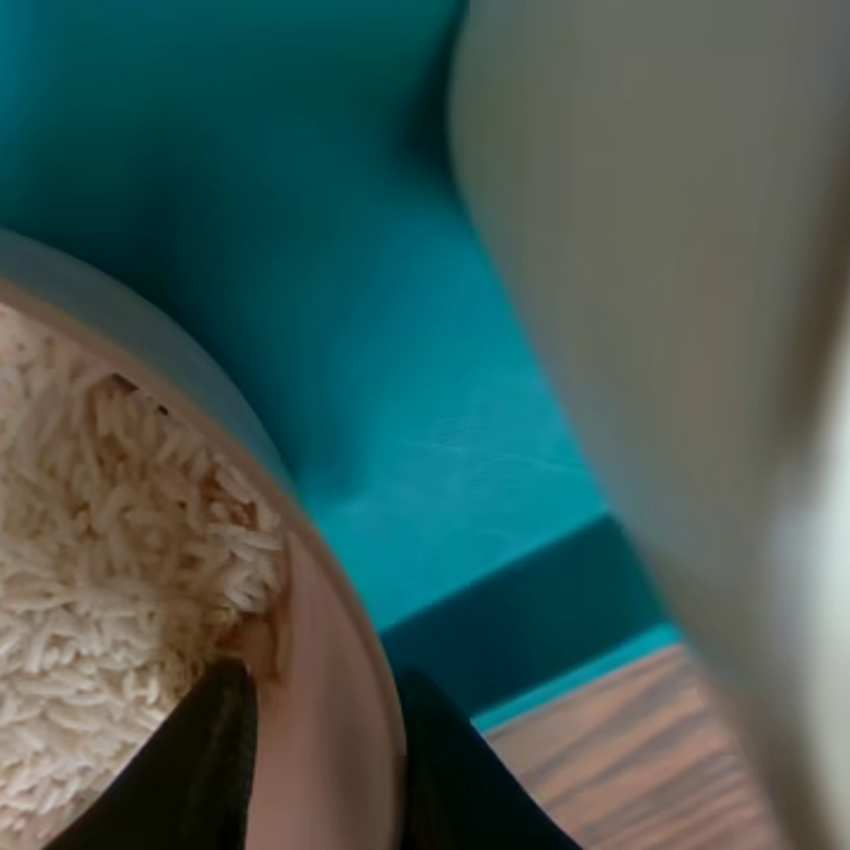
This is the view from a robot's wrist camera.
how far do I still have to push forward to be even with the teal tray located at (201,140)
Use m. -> Approx. 0.029 m.
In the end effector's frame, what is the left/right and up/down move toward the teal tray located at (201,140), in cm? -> It's 1.4 cm to the left and 6.2 cm up in the gripper's frame.
